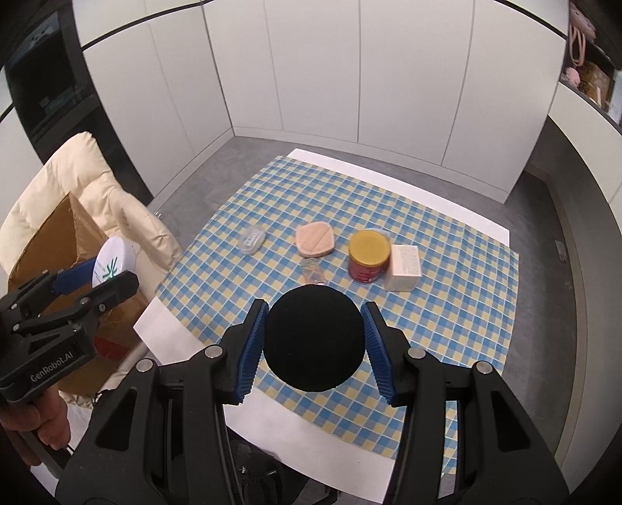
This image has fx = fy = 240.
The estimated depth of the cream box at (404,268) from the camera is 11.9 inches.
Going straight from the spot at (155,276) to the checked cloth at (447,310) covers 21.9 inches.
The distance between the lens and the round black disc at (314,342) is 4.3 inches.
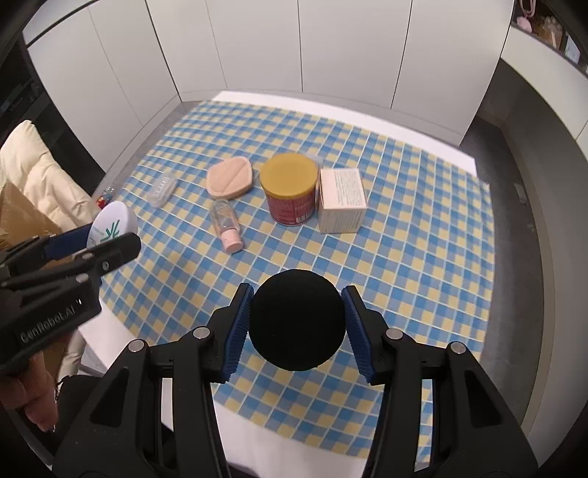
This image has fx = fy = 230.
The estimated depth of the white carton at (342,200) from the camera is 8.2 inches.
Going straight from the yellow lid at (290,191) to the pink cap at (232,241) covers 3.2 inches.
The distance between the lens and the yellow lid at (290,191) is 8.1 inches.
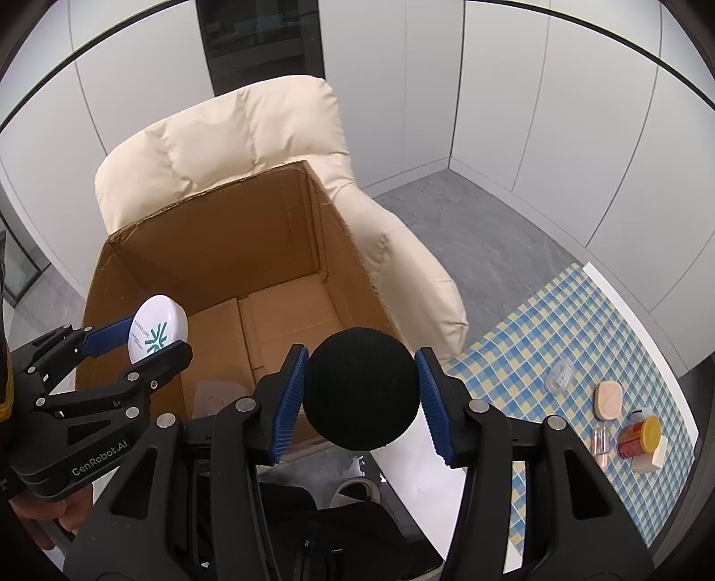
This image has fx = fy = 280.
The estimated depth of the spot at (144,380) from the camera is 4.0 inches.
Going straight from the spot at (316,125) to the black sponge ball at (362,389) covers 18.2 inches.
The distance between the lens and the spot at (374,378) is 4.4 inches.
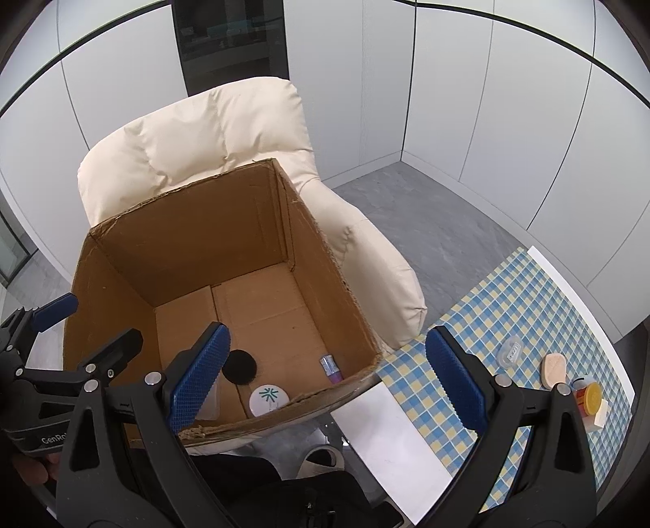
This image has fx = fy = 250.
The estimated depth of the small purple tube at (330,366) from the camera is 13.1 inches.
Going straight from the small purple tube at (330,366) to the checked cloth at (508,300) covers 12.7 inches.
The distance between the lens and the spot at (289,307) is 16.0 inches.
